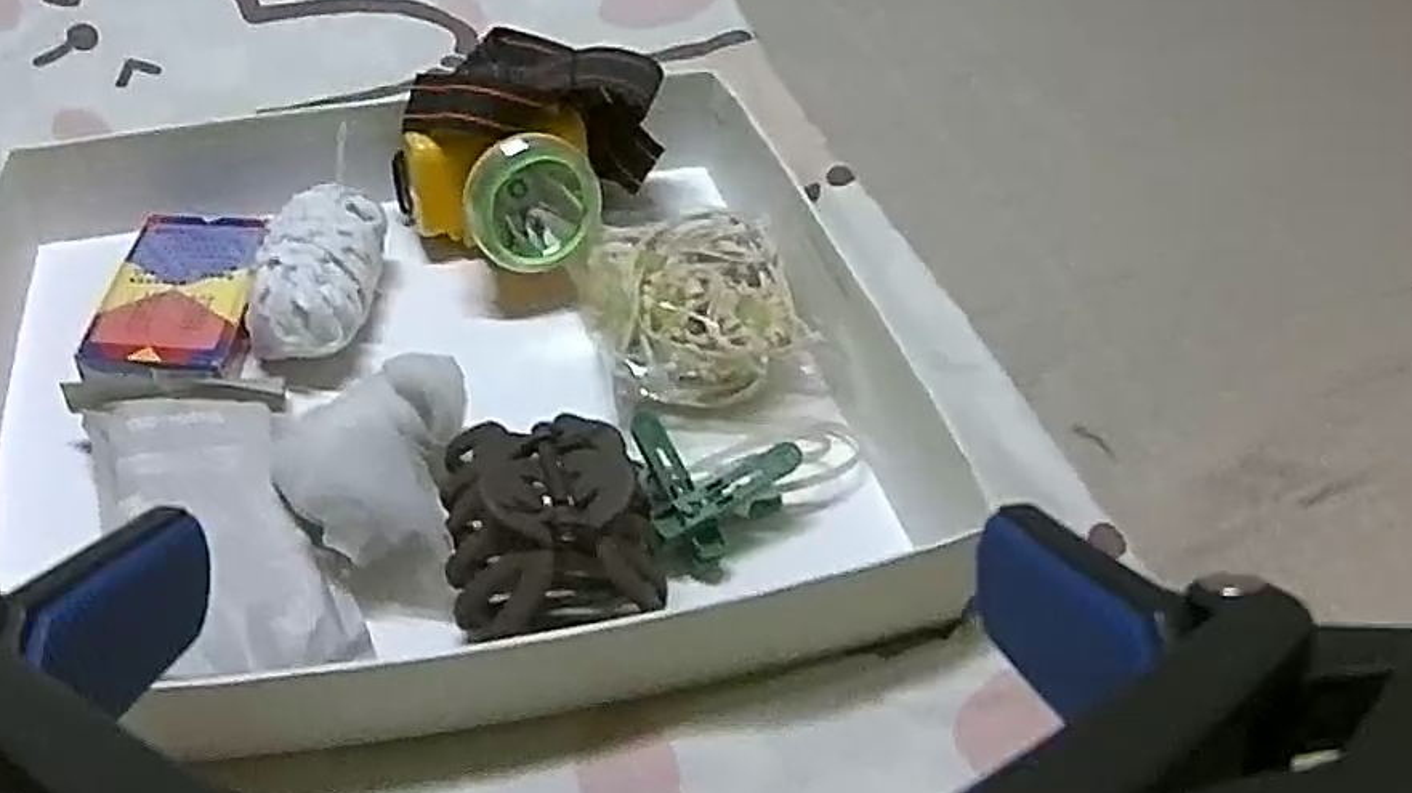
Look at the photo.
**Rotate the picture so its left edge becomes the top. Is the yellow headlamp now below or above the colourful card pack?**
below

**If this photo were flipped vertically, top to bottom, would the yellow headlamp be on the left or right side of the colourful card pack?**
right

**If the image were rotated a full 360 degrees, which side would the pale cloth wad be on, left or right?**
left

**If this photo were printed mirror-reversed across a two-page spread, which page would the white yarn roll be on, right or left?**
right

